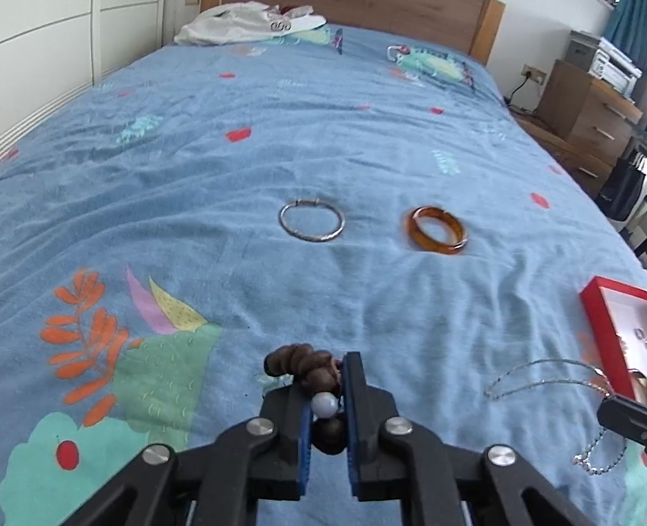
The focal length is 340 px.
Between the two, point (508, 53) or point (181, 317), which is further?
point (508, 53)

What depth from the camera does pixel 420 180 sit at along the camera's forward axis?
0.473 metres

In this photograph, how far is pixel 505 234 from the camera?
0.417 meters

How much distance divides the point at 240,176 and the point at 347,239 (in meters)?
0.153

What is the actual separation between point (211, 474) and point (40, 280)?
0.325m

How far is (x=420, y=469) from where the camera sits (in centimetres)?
6.2

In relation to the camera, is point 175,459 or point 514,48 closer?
point 175,459

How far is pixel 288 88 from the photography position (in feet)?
2.263

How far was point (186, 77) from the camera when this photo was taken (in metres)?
0.703

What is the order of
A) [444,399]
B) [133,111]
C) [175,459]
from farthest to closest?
[133,111] → [444,399] → [175,459]

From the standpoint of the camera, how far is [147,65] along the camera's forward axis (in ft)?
2.647

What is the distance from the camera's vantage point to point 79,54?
2.841 ft

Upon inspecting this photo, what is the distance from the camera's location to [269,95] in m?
0.626

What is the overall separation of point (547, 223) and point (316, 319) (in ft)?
1.466

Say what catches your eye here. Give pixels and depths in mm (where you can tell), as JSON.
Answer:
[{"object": "white garment", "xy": [247, 25], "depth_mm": 1093}, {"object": "brown bead bracelet", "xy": [305, 370]}, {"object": "dresser", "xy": [587, 122], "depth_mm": 1281}, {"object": "silver bangle", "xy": [311, 220]}, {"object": "amber bangle", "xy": [437, 229]}, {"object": "red box", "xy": [605, 321], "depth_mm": 302}]

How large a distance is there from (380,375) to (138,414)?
0.188 meters

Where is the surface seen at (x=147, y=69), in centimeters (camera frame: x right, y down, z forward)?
(-51.5, -56.6, 76.9)

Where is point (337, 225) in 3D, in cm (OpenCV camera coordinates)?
(1.6, -4.1, 36.9)
